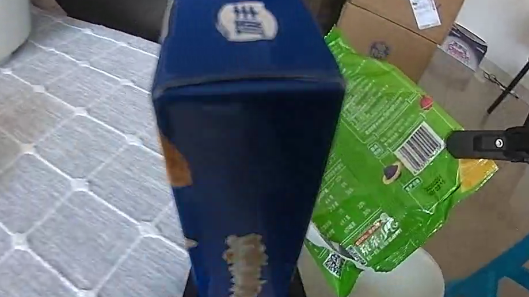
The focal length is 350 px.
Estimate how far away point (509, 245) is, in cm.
83.8
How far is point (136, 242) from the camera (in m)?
0.247
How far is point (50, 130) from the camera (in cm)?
30.2
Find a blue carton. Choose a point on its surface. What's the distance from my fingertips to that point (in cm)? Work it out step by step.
Where the fingertips would meet: at (242, 279), depth ≈ 13.1 cm
Blue carton: at (246, 147), depth ≈ 5.5 cm
Ahead = object depth − fingertip depth = 5.5 − 13.1 = -7.6 cm
Right of the fingertips ≈ 0.1 cm
Down from the fingertips ≈ -4.1 cm
Distance = √(ahead² + right² + down²) = √((-7.6)² + 0.1² + (-4.1)²) = 8.6 cm
